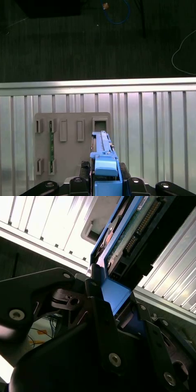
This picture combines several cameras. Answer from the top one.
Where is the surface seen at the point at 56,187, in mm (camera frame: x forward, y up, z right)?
(96, -54, -25)

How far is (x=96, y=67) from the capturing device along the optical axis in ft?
4.149

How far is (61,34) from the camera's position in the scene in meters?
1.267

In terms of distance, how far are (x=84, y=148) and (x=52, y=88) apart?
184 mm

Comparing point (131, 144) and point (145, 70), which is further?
point (145, 70)

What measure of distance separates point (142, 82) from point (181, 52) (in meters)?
1.026

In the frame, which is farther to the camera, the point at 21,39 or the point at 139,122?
the point at 21,39

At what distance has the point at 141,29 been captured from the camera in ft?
4.161

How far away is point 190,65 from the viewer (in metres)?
1.267

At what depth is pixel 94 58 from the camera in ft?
4.149

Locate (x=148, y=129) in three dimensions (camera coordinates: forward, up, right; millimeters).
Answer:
(444, -88, 138)

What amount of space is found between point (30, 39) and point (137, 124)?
1.175 metres

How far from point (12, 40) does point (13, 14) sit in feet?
0.689

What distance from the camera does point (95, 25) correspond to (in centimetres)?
126.6

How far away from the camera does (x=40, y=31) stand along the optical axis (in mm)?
1268

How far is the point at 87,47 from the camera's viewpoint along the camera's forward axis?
4.150 feet

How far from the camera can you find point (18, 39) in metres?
1.269

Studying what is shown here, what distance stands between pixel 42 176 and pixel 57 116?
0.168 m

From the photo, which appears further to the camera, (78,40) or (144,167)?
(78,40)

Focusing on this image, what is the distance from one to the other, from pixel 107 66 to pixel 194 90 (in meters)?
0.873

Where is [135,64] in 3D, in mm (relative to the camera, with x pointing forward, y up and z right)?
(1265, 261, 293)
